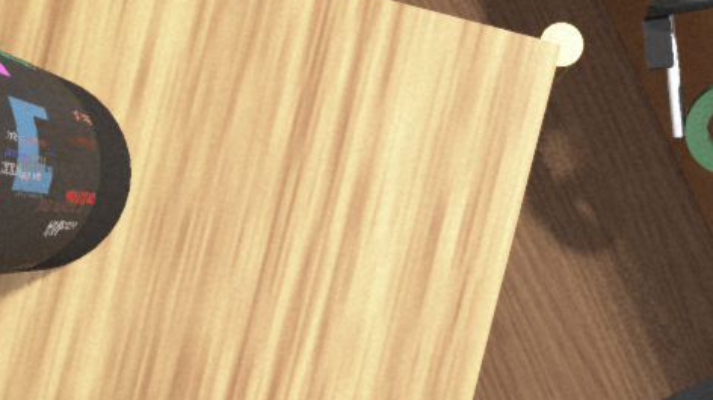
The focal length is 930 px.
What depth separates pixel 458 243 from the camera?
0.41 metres

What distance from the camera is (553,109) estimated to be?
0.74 metres

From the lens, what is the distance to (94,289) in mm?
425

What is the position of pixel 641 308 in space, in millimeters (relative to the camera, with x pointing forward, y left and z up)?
(728, -230, -88)

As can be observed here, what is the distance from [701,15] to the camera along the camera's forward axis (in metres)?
0.95

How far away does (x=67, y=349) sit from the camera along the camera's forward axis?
0.42 metres

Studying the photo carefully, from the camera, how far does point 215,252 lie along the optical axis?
42.2 cm

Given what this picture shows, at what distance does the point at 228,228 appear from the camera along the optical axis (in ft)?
1.38

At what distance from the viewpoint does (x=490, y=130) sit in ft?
1.36

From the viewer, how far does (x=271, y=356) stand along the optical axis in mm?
418
